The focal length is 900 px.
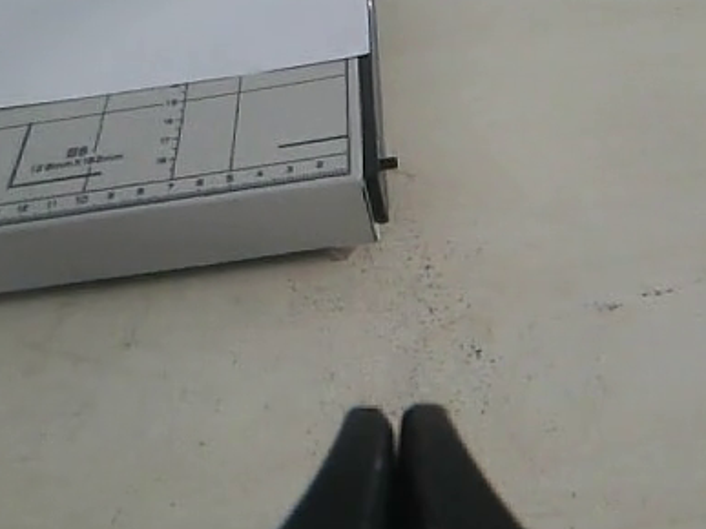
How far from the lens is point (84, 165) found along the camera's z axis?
310 millimetres

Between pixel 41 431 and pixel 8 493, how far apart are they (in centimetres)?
2.0

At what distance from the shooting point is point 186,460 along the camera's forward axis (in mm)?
273

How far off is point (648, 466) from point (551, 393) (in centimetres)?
3.4

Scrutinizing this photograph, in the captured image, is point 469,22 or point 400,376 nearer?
point 400,376

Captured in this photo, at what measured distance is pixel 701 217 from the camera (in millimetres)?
290

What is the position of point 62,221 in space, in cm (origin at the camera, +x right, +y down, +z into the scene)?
(-9.3, -1.4, 29.5)

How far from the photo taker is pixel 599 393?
258 millimetres

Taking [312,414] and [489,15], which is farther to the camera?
[489,15]

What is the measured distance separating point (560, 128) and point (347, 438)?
246 millimetres

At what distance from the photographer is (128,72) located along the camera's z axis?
0.341m

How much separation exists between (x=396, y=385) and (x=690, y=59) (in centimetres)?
17.6

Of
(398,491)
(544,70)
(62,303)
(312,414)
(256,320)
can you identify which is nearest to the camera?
(398,491)

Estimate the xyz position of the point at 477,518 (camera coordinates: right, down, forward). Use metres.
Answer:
(0.012, 0.025, 0.088)

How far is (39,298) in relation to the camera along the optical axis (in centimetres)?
32.6

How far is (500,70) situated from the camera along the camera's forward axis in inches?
13.99

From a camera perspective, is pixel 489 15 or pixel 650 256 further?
pixel 489 15

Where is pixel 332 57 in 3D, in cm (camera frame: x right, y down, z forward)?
(-0.7, -7.5, 32.2)

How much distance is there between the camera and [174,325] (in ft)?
1.005

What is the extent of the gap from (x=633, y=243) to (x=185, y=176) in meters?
0.148

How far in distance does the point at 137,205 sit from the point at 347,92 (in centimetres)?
8.0

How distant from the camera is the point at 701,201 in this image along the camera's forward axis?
29.4 centimetres

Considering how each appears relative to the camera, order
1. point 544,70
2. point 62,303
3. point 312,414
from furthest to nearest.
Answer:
point 544,70
point 62,303
point 312,414
